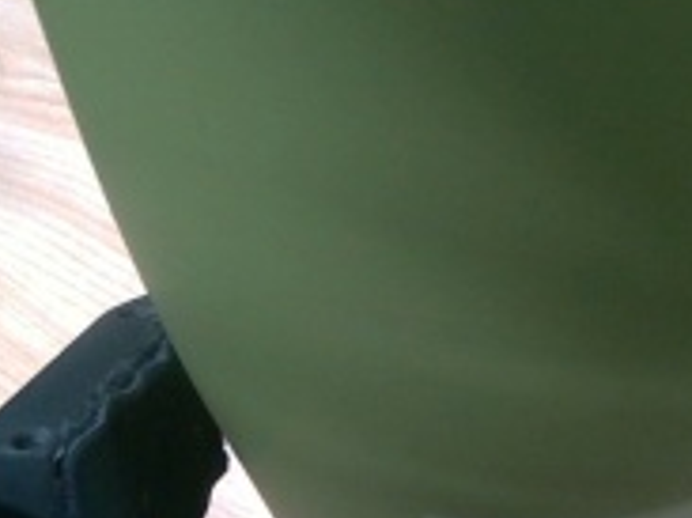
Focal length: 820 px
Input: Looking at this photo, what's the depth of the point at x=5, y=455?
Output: 6.8 cm
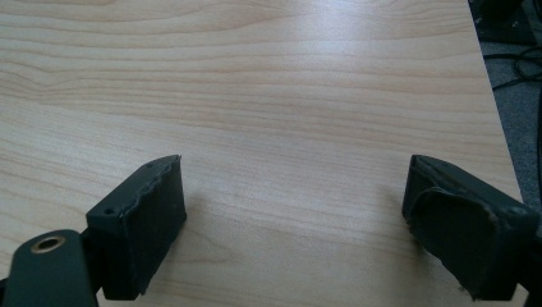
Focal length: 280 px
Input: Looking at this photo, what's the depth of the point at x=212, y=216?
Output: 10.2 cm
